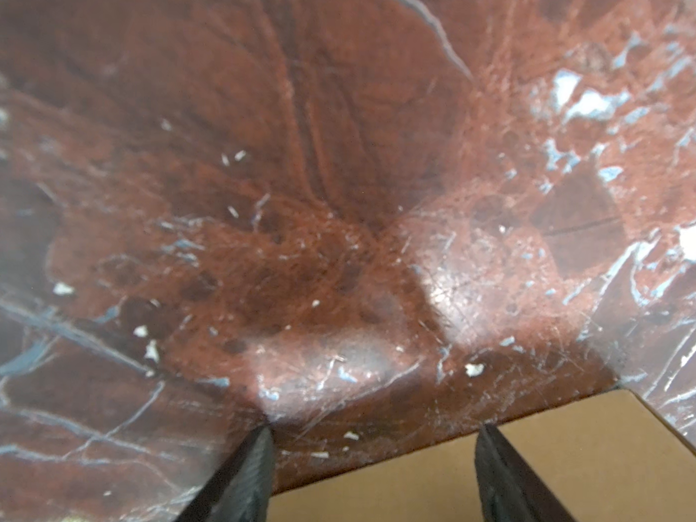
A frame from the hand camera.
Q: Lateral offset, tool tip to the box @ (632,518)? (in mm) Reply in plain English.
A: I'd say 72 millimetres to the right.
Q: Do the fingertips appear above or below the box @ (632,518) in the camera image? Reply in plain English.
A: In the camera image, the fingertips are above the box @ (632,518).
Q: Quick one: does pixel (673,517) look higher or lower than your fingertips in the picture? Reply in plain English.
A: In the picture, pixel (673,517) appears lower than the fingertips.
